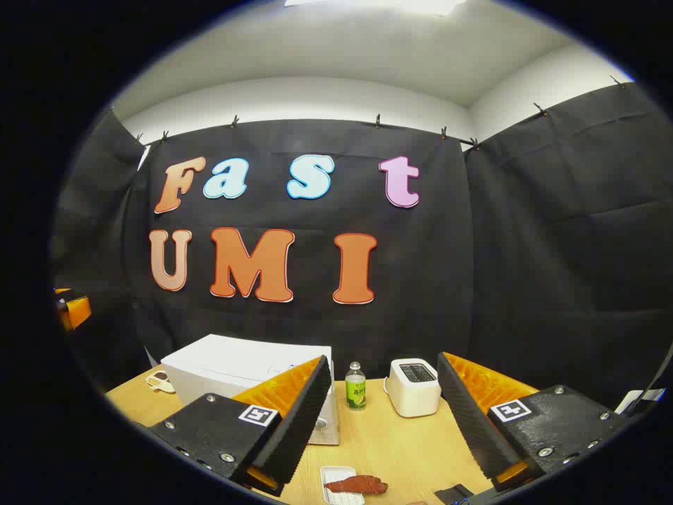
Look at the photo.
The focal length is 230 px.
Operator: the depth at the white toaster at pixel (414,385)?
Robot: 48.1 cm
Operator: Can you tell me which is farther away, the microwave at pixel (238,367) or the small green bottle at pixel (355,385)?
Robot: the small green bottle
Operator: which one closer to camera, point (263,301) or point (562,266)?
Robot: point (562,266)
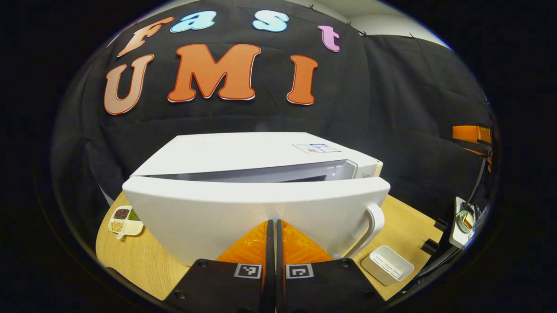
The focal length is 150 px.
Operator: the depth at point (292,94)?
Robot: 66.4 cm
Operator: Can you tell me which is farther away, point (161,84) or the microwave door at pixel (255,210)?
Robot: point (161,84)
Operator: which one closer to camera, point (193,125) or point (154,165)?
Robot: point (154,165)
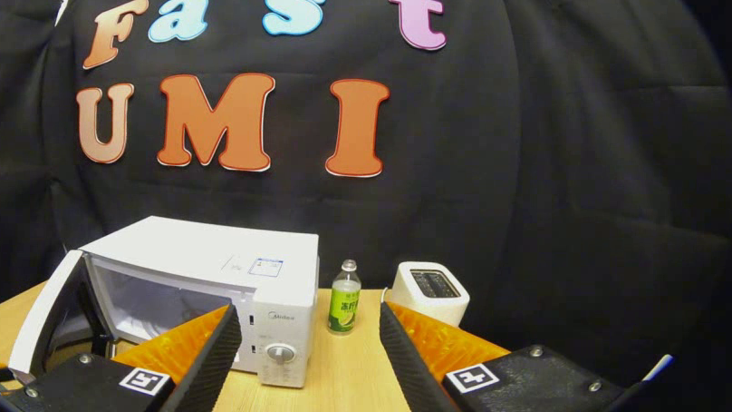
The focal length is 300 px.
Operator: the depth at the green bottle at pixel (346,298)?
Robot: 59.0 cm
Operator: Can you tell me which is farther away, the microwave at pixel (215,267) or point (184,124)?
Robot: point (184,124)
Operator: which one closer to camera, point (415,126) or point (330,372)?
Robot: point (330,372)
